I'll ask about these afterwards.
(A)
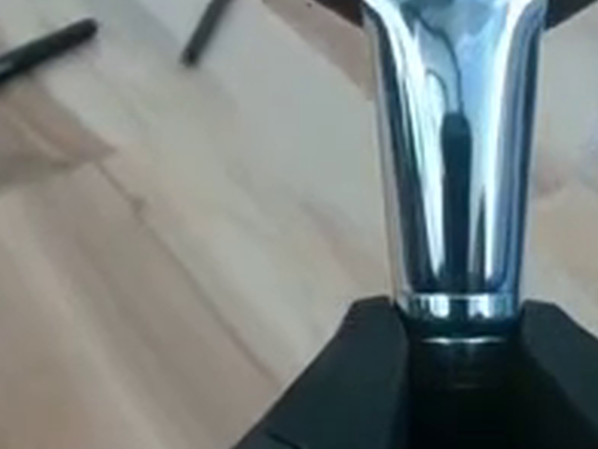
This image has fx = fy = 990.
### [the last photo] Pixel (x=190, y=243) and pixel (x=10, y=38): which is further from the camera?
Pixel (x=10, y=38).

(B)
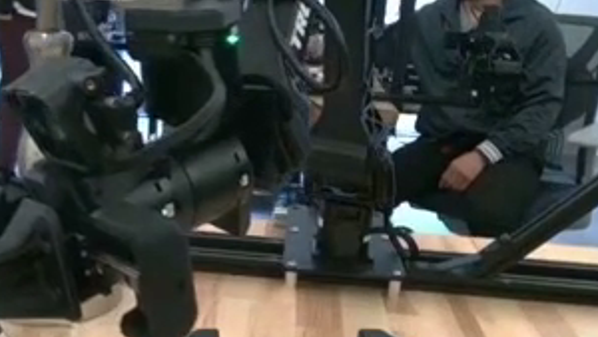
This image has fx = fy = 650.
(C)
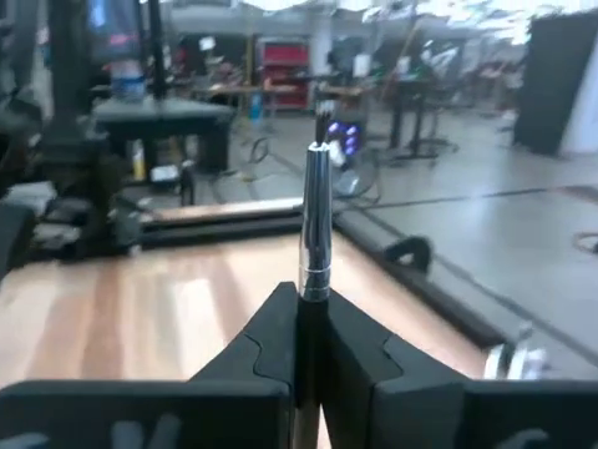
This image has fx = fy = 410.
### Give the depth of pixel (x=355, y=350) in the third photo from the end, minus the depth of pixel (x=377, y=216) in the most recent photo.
-305.9 centimetres.

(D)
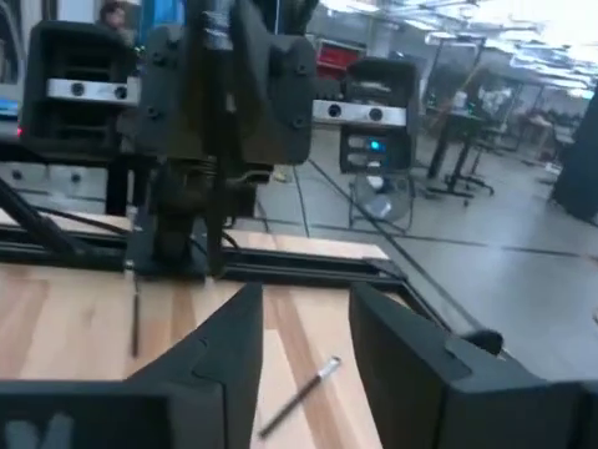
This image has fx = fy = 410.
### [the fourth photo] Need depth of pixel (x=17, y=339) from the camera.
37.8 centimetres.

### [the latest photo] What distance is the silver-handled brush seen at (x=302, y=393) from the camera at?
41.0 centimetres.

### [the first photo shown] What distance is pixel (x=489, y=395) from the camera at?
9.1 centimetres.

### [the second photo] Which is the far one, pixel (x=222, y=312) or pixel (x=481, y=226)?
Pixel (x=481, y=226).

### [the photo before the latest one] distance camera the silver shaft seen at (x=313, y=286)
9.1 centimetres.

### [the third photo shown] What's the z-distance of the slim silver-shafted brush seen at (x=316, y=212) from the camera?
9.1 centimetres.

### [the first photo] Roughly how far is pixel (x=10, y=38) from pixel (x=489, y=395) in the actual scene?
30.2 centimetres.

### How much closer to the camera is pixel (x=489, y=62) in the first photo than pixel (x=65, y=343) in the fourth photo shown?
30.2 centimetres.

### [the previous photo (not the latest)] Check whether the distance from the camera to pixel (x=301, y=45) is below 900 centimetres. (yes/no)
Yes.

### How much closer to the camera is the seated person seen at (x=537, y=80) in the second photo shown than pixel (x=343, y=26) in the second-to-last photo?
252.3 centimetres.

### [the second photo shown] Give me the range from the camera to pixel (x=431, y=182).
225.2 centimetres.

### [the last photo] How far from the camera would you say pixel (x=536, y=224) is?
454.0 centimetres.

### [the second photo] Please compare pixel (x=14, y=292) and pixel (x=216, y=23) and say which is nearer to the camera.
Pixel (x=14, y=292).

